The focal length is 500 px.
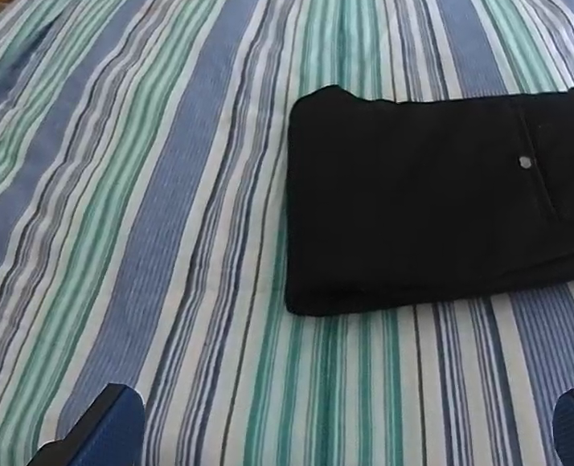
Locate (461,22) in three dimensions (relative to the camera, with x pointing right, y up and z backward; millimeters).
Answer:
(226, 284, -592)

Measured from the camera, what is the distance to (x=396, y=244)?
1.145 ft

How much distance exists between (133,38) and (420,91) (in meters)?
0.427

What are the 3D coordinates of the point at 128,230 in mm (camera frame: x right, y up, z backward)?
(-148, 3, -445)

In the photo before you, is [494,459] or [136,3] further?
[136,3]

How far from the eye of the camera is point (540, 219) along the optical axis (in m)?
0.331

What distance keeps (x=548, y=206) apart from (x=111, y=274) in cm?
36.2

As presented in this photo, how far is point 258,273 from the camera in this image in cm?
39.0

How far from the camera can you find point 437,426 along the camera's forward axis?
28.1cm

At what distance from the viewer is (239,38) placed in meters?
0.635

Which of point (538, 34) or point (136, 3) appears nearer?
point (538, 34)

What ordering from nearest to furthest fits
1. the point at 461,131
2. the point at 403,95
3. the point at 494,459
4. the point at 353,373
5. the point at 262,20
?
the point at 494,459 < the point at 353,373 < the point at 461,131 < the point at 403,95 < the point at 262,20

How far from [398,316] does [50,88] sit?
570 mm

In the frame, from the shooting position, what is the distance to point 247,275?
39.0cm

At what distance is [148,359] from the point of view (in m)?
0.346

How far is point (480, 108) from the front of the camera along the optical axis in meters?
0.421

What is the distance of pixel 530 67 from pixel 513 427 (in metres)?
0.432

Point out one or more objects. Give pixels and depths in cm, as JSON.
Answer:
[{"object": "compact black rectangle mid-bed", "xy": [192, 119], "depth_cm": 53.7}]
